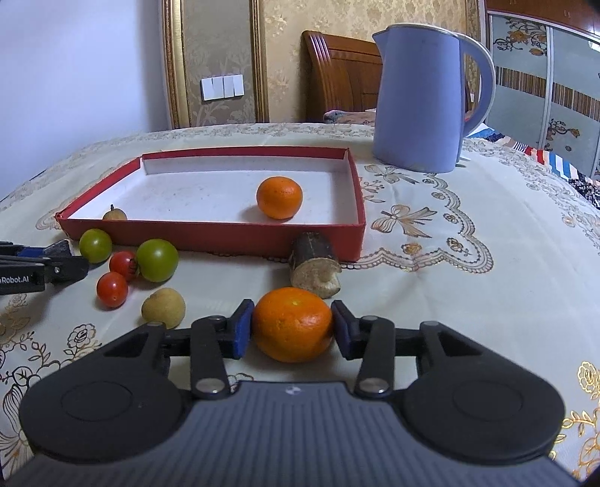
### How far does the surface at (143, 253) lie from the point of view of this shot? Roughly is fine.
Around 191 millimetres.

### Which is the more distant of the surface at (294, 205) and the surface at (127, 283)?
The surface at (294, 205).

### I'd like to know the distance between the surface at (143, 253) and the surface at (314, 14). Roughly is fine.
Around 1420 millimetres.

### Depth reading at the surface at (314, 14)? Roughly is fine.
Around 1050 millimetres.

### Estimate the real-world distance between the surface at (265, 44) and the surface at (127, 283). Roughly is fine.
Around 1141 millimetres.

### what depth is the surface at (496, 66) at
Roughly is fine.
Around 2230 millimetres.

